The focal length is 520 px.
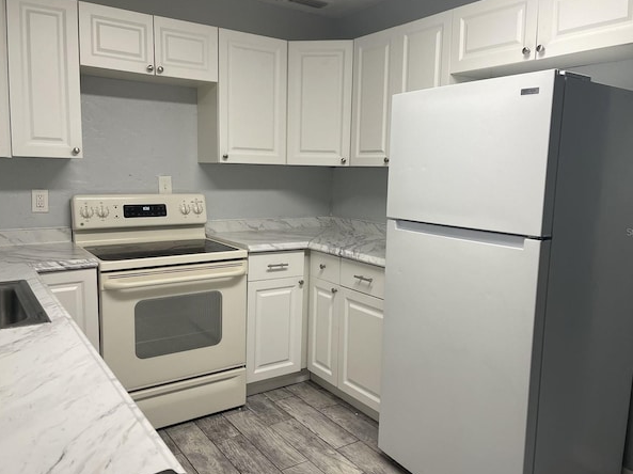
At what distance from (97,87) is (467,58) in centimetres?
192

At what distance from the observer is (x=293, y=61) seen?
3109mm

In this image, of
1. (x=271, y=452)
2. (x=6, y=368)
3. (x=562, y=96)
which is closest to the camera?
(x=6, y=368)

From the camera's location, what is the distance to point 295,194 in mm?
3631

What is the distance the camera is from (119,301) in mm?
2404

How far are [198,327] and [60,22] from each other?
156 centimetres

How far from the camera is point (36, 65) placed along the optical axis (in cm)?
236

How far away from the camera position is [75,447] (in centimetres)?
80

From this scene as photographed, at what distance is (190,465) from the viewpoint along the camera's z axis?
2294mm

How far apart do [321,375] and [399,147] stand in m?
1.50

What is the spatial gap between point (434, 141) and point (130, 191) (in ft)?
5.98

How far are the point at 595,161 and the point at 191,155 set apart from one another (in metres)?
2.23

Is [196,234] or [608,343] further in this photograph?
[196,234]

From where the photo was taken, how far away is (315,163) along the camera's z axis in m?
3.19

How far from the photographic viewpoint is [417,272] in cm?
204

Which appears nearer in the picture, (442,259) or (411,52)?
(442,259)

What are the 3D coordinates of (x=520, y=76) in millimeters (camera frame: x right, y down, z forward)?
(645, -508, 1639)

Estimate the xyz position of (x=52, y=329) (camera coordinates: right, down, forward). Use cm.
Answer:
(-67, 23, 134)

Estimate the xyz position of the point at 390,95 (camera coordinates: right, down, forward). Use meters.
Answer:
(0.40, -0.77, 2.84)

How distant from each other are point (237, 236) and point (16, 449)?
236 cm

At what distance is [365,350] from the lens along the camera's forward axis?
265cm

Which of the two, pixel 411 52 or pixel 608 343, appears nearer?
pixel 608 343

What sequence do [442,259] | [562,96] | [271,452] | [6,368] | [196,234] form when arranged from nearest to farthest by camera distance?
[6,368]
[562,96]
[442,259]
[271,452]
[196,234]
